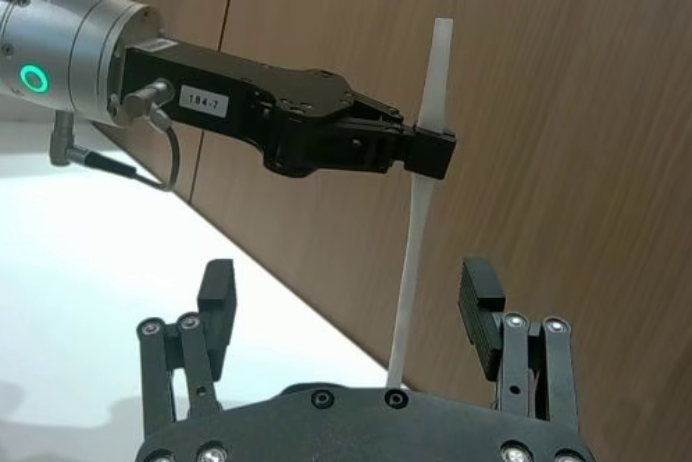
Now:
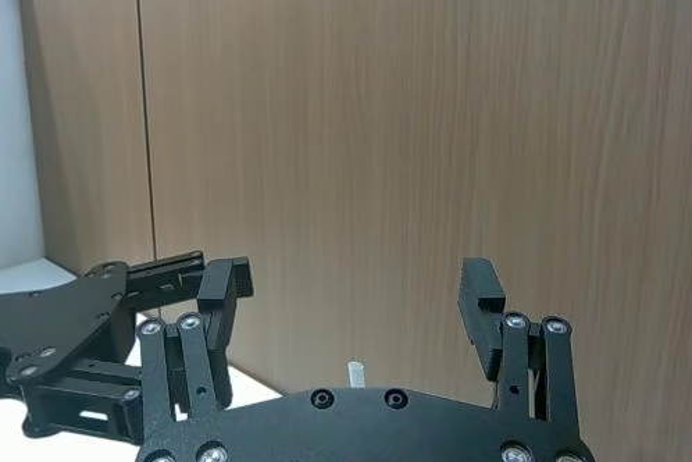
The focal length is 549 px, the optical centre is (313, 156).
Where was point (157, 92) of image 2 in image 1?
out of view
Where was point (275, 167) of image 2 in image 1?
[347, 73]
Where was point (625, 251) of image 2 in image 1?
[686, 213]
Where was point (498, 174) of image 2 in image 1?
[575, 116]
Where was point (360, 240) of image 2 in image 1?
hidden
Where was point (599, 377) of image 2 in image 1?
[619, 332]
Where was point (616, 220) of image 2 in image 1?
[685, 181]
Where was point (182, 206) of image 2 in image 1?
hidden
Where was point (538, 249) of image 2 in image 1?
[594, 197]
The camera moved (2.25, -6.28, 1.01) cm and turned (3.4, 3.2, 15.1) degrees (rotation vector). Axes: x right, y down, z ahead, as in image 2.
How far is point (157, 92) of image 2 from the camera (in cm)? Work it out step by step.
Same point in image 1: out of view, so can't triangulate
Estimated depth: about 65.1 cm
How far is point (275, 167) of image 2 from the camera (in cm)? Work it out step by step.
Same point in image 1: (347, 73)
Lens distortion: small
With the camera's turn undone = (347, 73) rotated by (-3.4, -3.2, -15.1) degrees = (298, 104)
Shift in y = 104 - 167 = -63 px
Pixels from centre = 104 - 156 = -52 px
Depth = (focal length * move down - pixels from centre * move ahead) / shift = (549 * (-6.28) - (-52) * 1.01) / (-63) = (-3447.72 - (-52.52)) / (-63) = -3395.2 / (-63) = 53.9 cm
